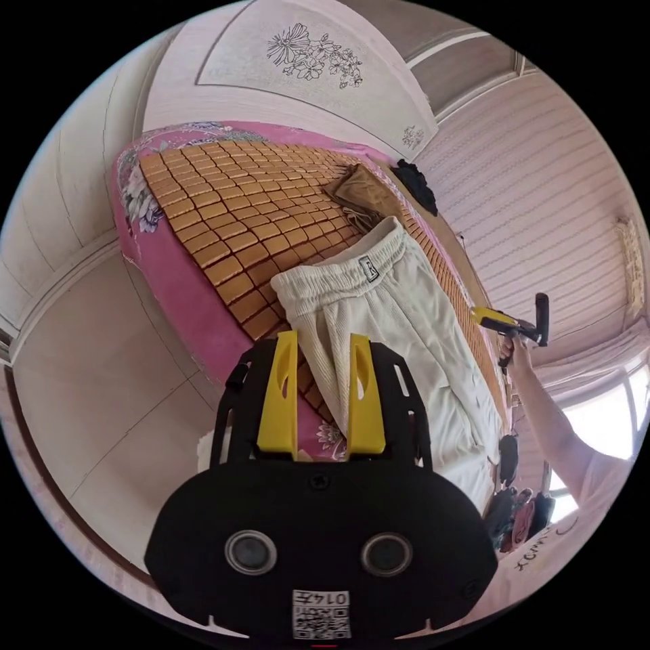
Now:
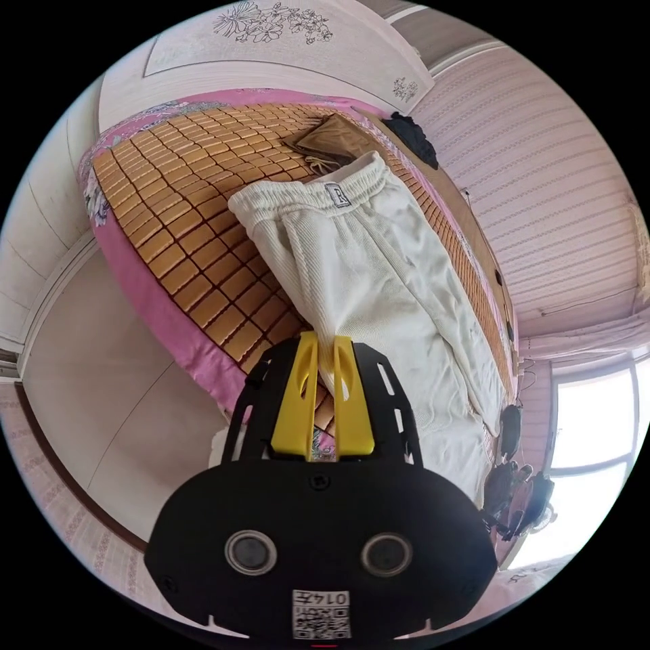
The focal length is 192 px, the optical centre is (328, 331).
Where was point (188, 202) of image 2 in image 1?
[254, 234]
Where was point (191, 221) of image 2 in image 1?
[259, 254]
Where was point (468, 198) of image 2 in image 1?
[463, 242]
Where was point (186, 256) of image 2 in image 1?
[255, 287]
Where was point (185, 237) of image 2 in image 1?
[254, 269]
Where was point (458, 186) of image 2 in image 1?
[454, 231]
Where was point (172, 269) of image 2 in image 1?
[243, 297]
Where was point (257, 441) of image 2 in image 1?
on the gripper
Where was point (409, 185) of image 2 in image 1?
[418, 234]
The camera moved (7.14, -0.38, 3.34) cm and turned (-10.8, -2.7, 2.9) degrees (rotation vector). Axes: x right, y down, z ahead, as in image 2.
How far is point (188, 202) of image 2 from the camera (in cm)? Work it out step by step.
Same point in image 1: (254, 234)
Lens distortion: too large to triangulate
Depth by eye ≈ 15.5 cm
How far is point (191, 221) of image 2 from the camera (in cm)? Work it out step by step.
Same point in image 1: (259, 254)
Lens distortion: too large to triangulate
Depth by eye ≈ 15.7 cm
